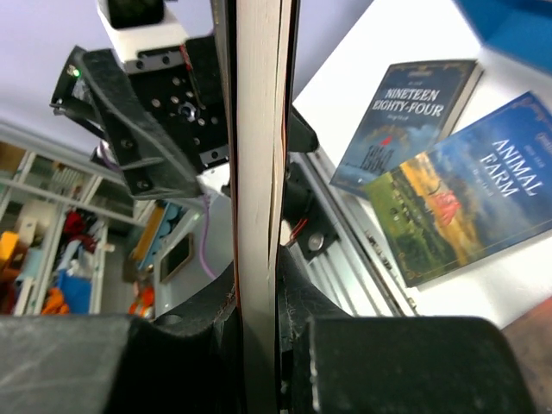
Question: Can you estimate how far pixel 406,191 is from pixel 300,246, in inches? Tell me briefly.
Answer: The direct distance between pixel 300,246 and pixel 406,191 works out to 8.0 inches.

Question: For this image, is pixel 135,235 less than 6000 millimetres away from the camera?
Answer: Yes.

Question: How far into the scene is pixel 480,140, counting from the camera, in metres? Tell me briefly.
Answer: The z-distance from the camera to pixel 480,140 is 0.375 metres.

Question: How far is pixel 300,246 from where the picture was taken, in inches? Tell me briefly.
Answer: The distance from the camera to pixel 300,246 is 21.9 inches.

